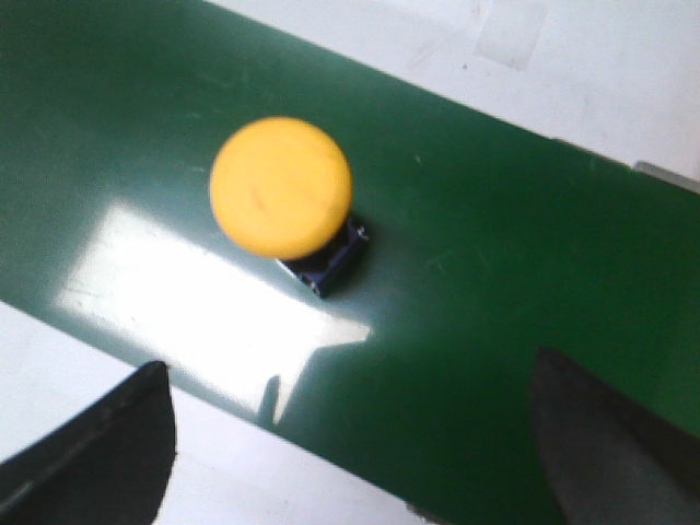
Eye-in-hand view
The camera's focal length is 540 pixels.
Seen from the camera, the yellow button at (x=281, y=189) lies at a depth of 12.8 cm.
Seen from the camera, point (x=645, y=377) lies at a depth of 19.9 cm.
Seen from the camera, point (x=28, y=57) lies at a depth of 23.2 cm.
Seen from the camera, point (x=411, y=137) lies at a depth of 21.9 cm.
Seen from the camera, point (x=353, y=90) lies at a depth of 22.4 cm.
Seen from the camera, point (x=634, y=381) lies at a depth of 19.9 cm.
